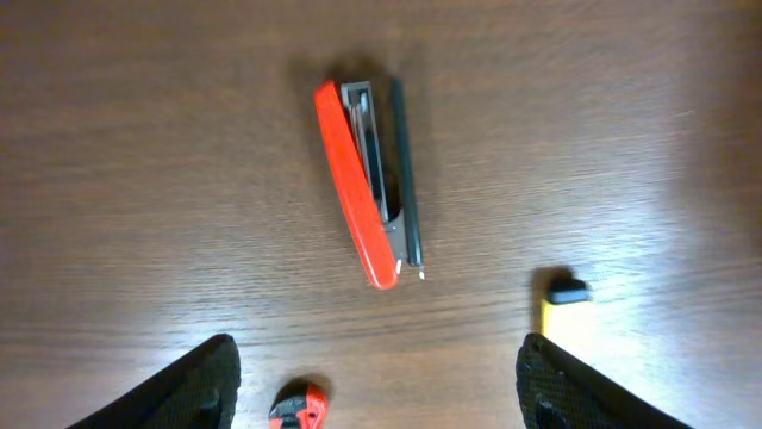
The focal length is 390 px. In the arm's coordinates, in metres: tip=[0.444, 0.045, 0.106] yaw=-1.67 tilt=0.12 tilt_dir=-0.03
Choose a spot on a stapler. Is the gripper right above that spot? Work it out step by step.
Stapler: pixel (374, 185)
Going straight down, the gripper lands at: (381, 218)
Error right in the picture ≈ -0.004 m
Error up in the picture ≈ 0.016 m
Picture right, in the arm's axes = (cos(yaw), sin(yaw)) = (cos(-1.67), sin(-1.67)) = (-0.099, -0.995)
Picture up, in the arm's axes = (-sin(yaw), cos(yaw)) = (0.995, -0.099)
Move = error right × picture right + error up × picture up = -0.004 × (-0.099, -0.995) + 0.016 × (0.995, -0.099) = (0.016, 0.002) m
New position = tip + move = (0.444, 0.045) + (0.016, 0.002) = (0.460, 0.047) m
Length of the move = √(0.016² + 0.002²) = 0.016 m
Lined up (within 0.02 m)? 0.016 < 0.02, so yes
